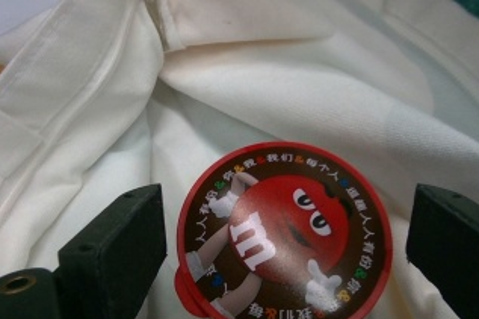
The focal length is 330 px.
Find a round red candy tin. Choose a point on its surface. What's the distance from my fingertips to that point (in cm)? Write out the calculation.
Where the fingertips would meet: at (285, 206), depth ~ 11.2 cm
Round red candy tin: at (284, 233), depth ~ 9.4 cm
Forward = object depth - fingertip depth = 9.4 - 11.2 = -1.8 cm
Right of the fingertips ~ -0.2 cm
Down from the fingertips ~ 0.6 cm
Straight-line distance = sqrt(forward**2 + right**2 + down**2) = sqrt((-1.8)**2 + (-0.2)**2 + 0.6**2) = 1.9 cm
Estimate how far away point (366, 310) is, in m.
0.087
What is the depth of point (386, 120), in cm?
12.2
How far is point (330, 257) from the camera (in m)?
0.091
